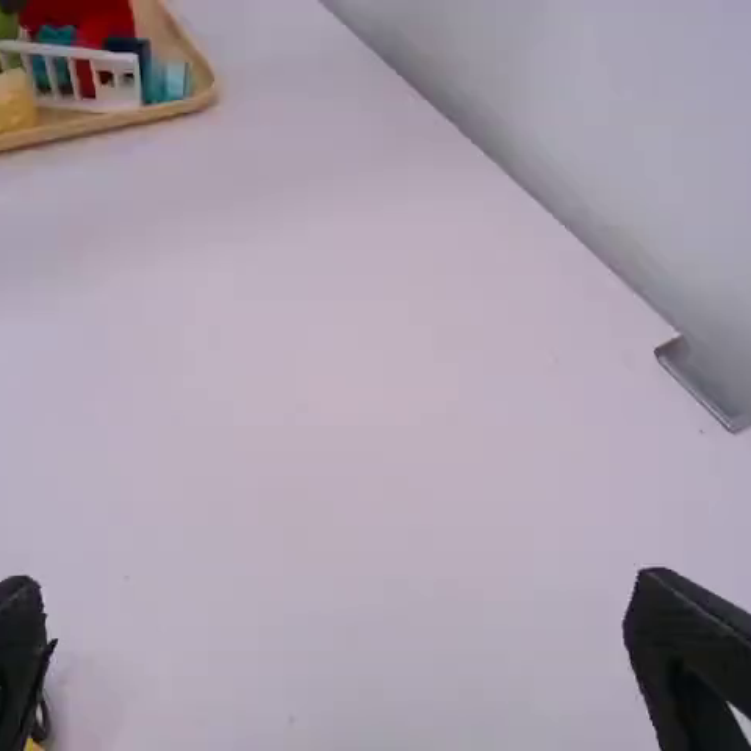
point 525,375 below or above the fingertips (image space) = Above
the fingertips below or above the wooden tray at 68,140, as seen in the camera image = Below
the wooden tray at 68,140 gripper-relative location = Left by 19.4 centimeters, up by 3.9 centimeters, forward by 39.9 centimeters
